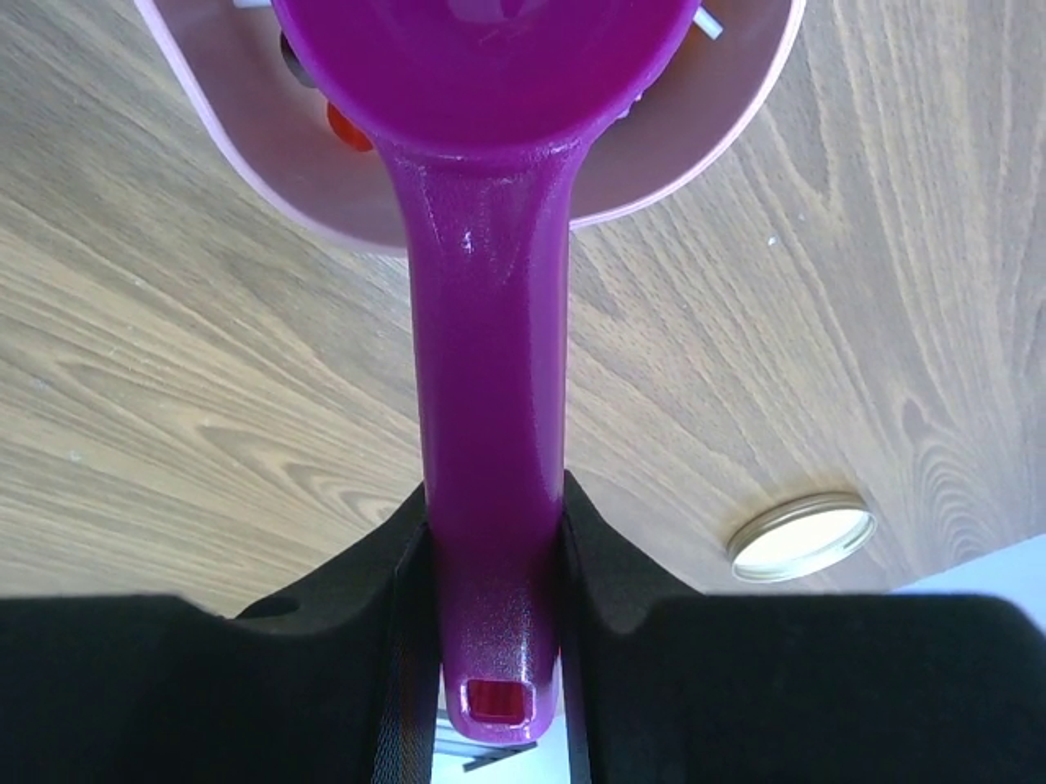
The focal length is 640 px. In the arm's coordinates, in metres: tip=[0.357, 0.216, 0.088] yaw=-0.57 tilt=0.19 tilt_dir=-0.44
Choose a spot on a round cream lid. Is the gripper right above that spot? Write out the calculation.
Round cream lid: at (803, 536)
Spot straight below the gripper: (501, 480)
Error right in the picture ≈ 0.184 m
Error up in the picture ≈ -0.216 m
Picture right, in the arm's axes = (cos(yaw), sin(yaw)) = (cos(-0.57), sin(-0.57)) = (0.842, -0.540)
Picture up, in the arm's axes = (-sin(yaw), cos(yaw)) = (0.540, 0.842)
Move = error right * picture right + error up * picture up = 0.184 * (0.842, -0.540) + (-0.216) * (0.540, 0.842) = (0.038, -0.281) m
Goal = tip + move = (0.357, 0.216) + (0.038, -0.281) = (0.395, -0.065) m
Distance to move = sqrt(0.038^2 + (-0.281)^2) = 0.284 m
Lined up (within 0.02 m)? 0.284 >= 0.02, so no
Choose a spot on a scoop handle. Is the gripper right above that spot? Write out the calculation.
Scoop handle: at (487, 327)
Spot straight below the gripper: (501, 480)
Error right in the picture ≈ -0.002 m
Error up in the picture ≈ 0.062 m
Picture right, in the arm's axes = (cos(yaw), sin(yaw)) = (cos(-0.57), sin(-0.57)) = (0.842, -0.540)
Picture up, in the arm's axes = (-sin(yaw), cos(yaw)) = (0.540, 0.842)
Move = error right * picture right + error up * picture up = -0.002 * (0.842, -0.540) + 0.062 * (0.540, 0.842) = (0.032, 0.053) m
Goal = tip + move = (0.357, 0.216) + (0.032, 0.053) = (0.389, 0.269) m
Distance to move = sqrt(0.032^2 + 0.053^2) = 0.062 m
Lined up (within 0.02 m)? 0.062 >= 0.02, so no
